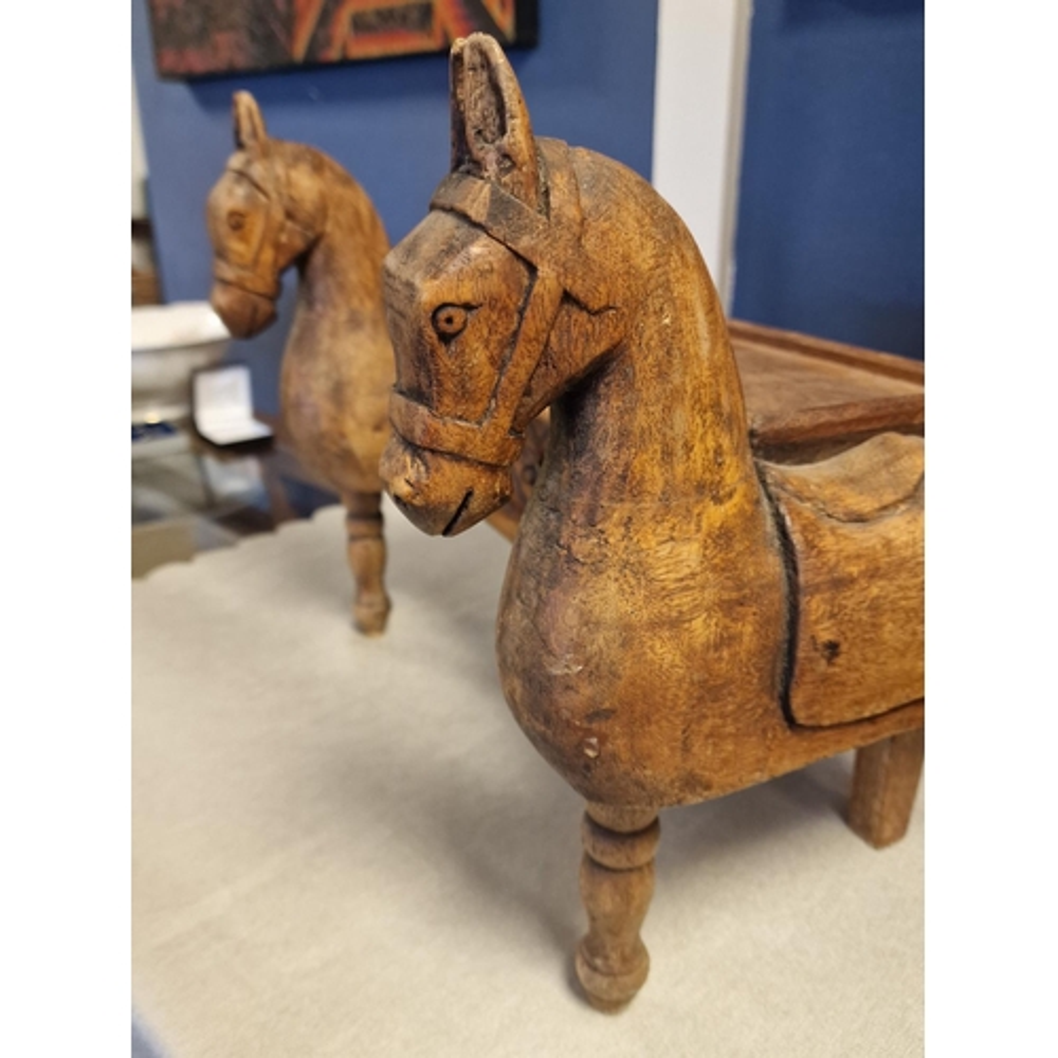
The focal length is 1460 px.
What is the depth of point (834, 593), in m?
0.468
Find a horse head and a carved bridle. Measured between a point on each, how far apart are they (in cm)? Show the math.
Horse head: at (487, 301), depth ≈ 39.8 cm
Carved bridle: at (538, 309), depth ≈ 40.3 cm
Gap in the image plane ≈ 1.4 cm
Depth gap = 40.3 - 39.8 = 0.5 cm
Straight-line distance = √(gap in the image plane² + depth gap²) = √(1.4² + 0.5²) = 1.5 cm
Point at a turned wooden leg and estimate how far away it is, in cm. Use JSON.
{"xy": [616, 902], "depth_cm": 50.0}
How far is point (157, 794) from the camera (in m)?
0.658
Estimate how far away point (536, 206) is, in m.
0.399
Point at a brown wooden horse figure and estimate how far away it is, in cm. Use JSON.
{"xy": [644, 511], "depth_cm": 44.0}
